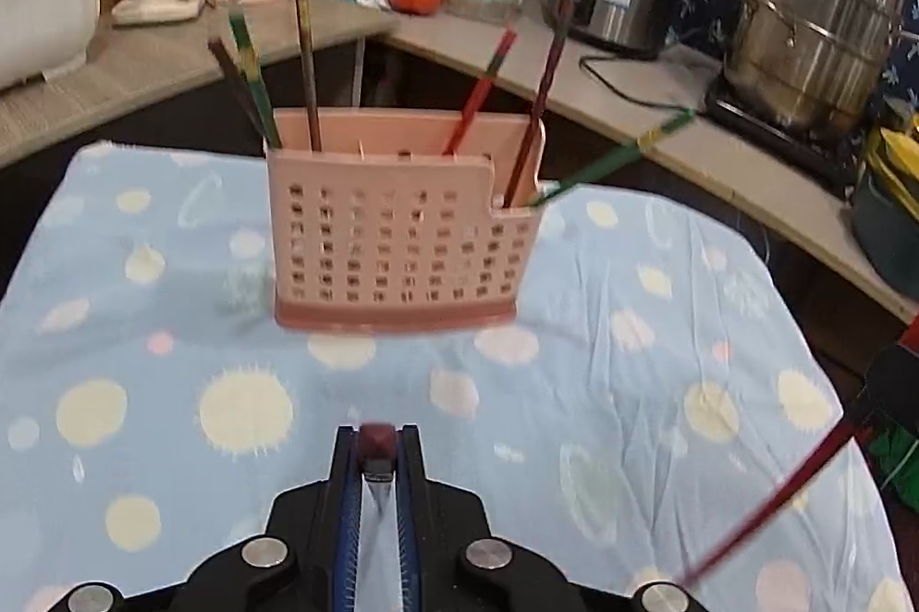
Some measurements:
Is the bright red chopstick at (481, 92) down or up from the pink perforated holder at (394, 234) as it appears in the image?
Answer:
up
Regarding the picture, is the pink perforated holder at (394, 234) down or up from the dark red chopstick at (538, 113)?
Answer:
down
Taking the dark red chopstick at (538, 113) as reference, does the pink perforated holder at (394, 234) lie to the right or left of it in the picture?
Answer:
left
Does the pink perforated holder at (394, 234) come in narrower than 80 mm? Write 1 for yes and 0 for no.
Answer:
0
